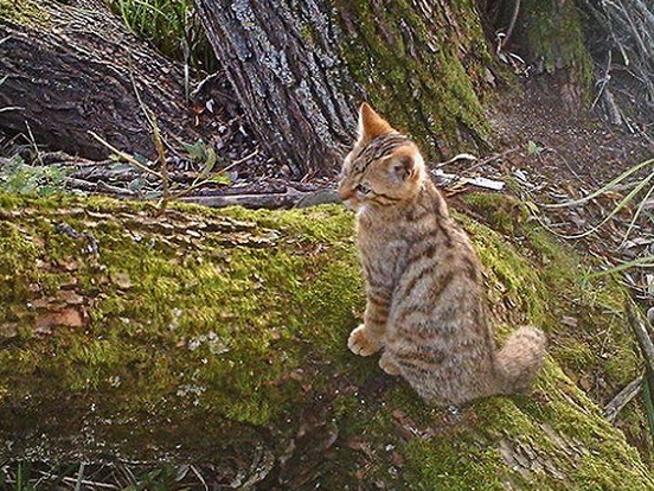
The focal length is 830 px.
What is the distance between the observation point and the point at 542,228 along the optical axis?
8.52ft

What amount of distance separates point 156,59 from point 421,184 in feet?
5.80

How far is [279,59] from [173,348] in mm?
1428

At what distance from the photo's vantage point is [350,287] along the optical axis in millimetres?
2015

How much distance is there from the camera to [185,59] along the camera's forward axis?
3341mm

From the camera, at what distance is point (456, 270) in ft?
6.18

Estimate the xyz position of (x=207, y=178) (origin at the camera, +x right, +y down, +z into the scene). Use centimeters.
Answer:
(-37, -21, 255)

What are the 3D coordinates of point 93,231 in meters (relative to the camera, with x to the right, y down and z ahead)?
(-0.49, -0.03, 1.71)

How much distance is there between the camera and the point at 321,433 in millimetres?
1786

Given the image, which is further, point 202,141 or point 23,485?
point 202,141

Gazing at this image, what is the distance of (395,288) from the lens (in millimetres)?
1914

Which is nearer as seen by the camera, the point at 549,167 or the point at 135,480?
the point at 135,480

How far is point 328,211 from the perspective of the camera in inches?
89.7

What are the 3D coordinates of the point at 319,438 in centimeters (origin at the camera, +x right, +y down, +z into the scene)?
(-2, 42, 179)

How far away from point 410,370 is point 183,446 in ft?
1.70

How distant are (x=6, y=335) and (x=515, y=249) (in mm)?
1516

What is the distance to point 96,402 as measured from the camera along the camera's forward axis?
1.57 metres

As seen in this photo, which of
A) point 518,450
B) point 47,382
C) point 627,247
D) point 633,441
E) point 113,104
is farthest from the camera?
point 113,104

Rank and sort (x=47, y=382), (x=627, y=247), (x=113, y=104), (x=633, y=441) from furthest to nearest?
(x=113, y=104), (x=627, y=247), (x=633, y=441), (x=47, y=382)

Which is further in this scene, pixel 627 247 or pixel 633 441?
pixel 627 247

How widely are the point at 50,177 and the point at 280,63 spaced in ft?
2.79

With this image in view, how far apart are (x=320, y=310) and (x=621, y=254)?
49.2 inches

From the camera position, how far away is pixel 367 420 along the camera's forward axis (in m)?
1.79
